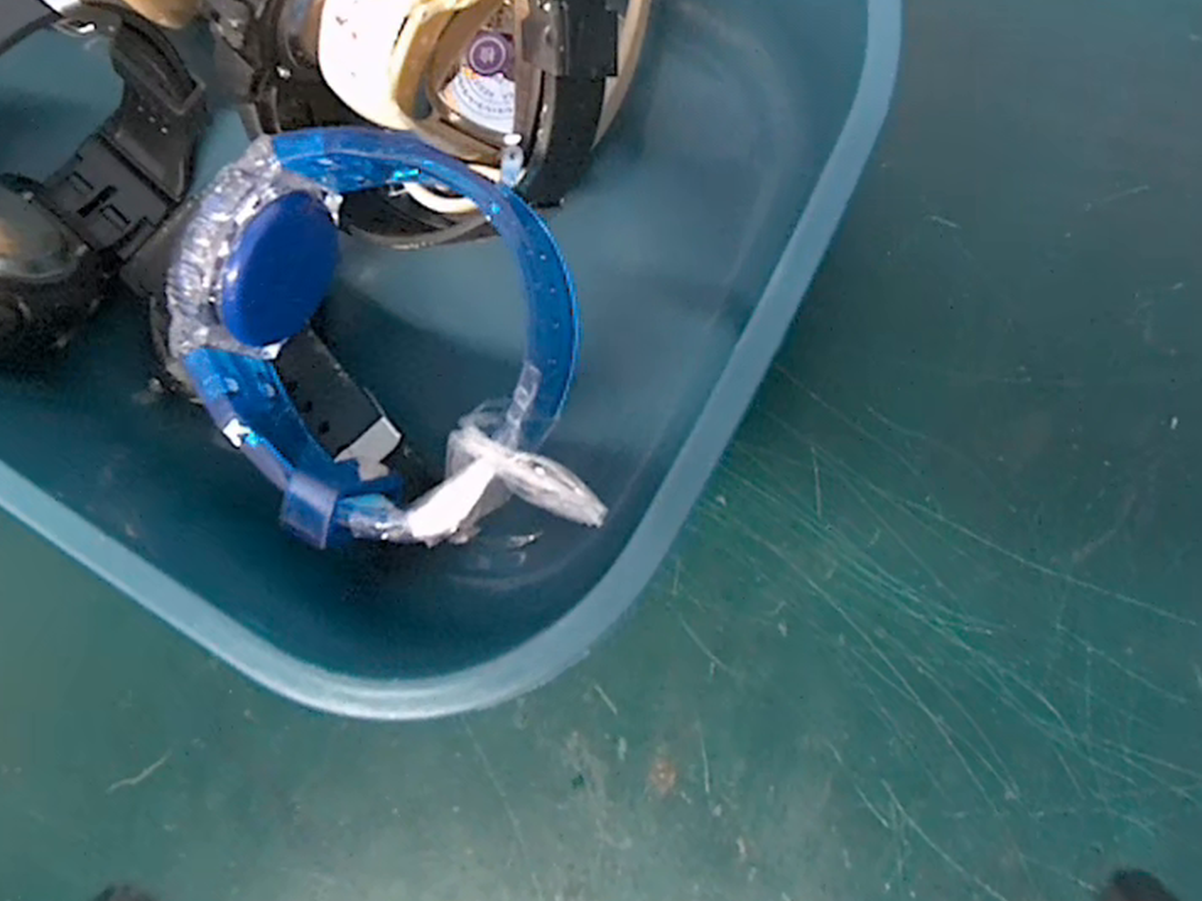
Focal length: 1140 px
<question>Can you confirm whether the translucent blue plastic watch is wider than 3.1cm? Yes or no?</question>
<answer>yes</answer>
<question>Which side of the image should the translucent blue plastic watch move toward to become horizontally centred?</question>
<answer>right</answer>
